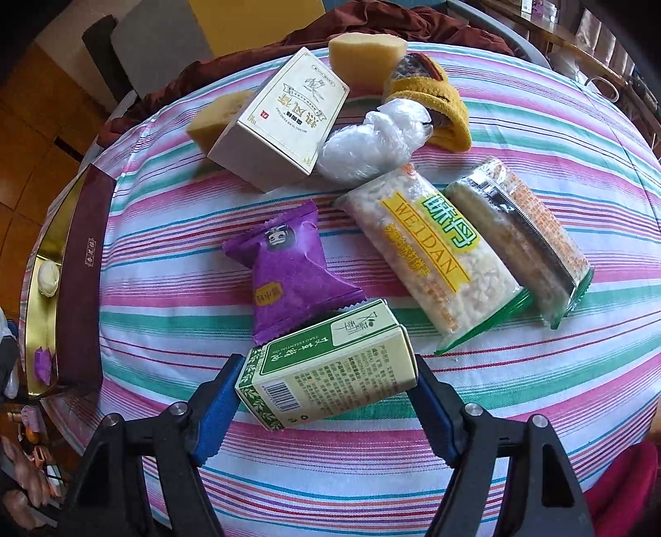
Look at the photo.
Tell me the distance from the camera to pixel column 205, row 101. Answer: approx. 0.234 m
Checking: how far is pixel column 441, row 259 from my camera right now? Answer: approx. 0.109 m
Let me know the depth of pixel column 492, row 144. Answer: approx. 0.141 m
Pixel column 445, row 210 and pixel column 148, row 191: which of them is farther from the lens? Answer: pixel column 148, row 191
Depth order question: does pixel column 236, row 308 come after pixel column 243, row 93 going away from the camera? (Y/N) Answer: N
